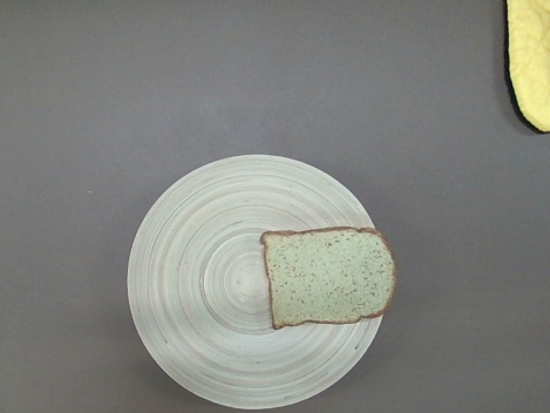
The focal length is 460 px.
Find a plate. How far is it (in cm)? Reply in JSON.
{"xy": [231, 359], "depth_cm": 53.5}
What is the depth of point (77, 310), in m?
0.57
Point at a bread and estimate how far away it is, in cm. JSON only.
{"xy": [327, 278], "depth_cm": 48.7}
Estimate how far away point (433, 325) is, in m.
0.55
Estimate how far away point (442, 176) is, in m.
0.53
